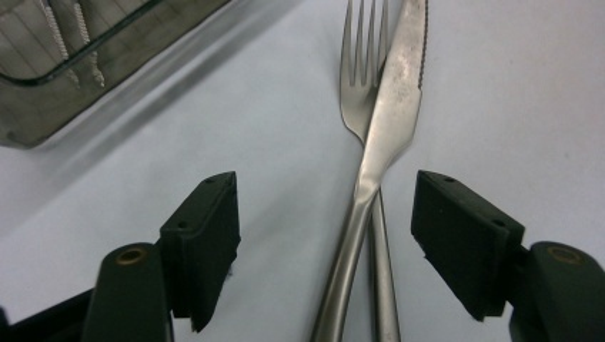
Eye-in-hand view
The real-world distance between the surface at (84,29) and the surface at (166,213) is approximately 98 millimeters.
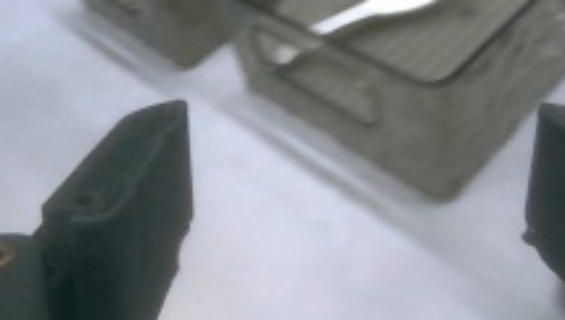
The real-world distance between the surface at (75,78) and the surface at (529,128) is approximately 291 millimeters.
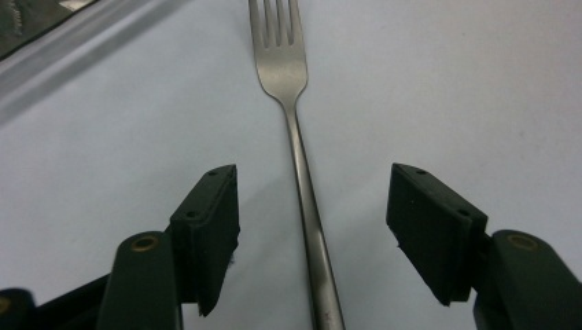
The real-world distance between the surface at (249,138) and the surface at (287,292) is approximately 69 millimeters.
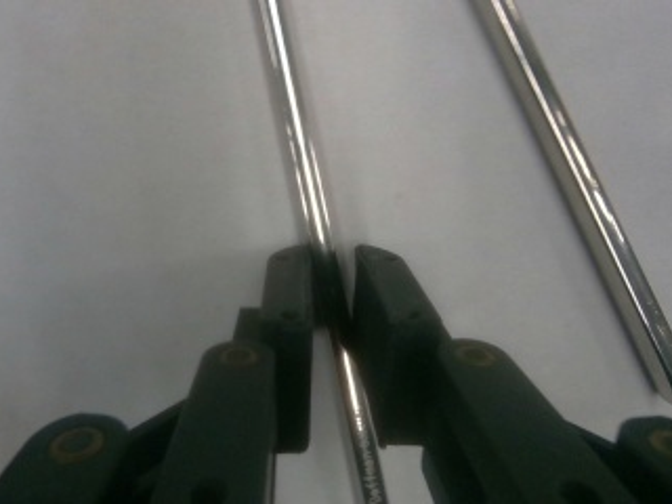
The real-world distance between the surface at (185,391) and the surface at (362,108) is approximately 80 millimeters.
